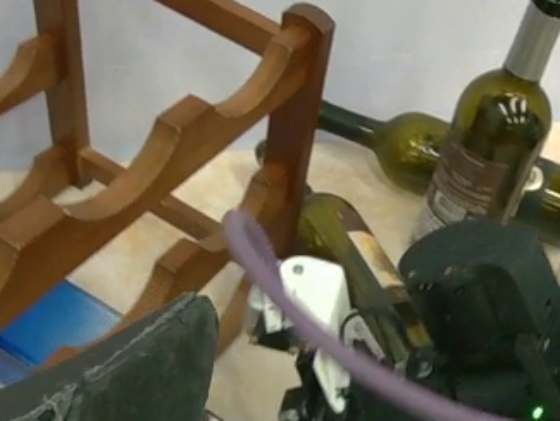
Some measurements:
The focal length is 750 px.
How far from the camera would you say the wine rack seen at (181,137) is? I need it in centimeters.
I'd estimate 37.6 centimetres.
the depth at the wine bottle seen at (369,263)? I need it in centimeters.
57.5 centimetres, roughly.
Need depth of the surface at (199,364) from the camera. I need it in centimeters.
Depth: 14.6 centimetres.
